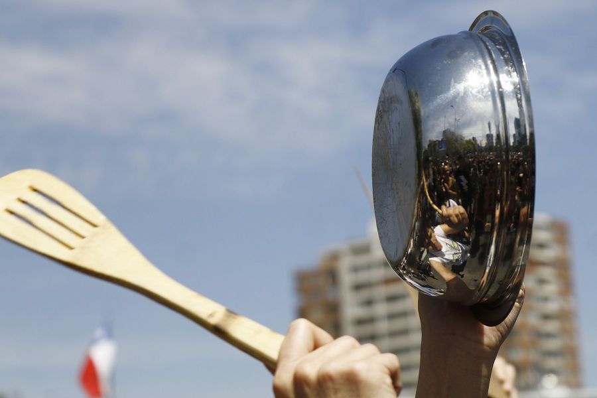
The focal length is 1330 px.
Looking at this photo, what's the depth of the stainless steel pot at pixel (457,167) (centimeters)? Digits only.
85.5
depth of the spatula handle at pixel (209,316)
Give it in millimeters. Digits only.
1150
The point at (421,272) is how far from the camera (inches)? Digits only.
35.7
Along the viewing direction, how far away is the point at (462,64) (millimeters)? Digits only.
896
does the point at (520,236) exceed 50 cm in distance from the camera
Yes.
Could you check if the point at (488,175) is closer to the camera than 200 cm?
Yes.
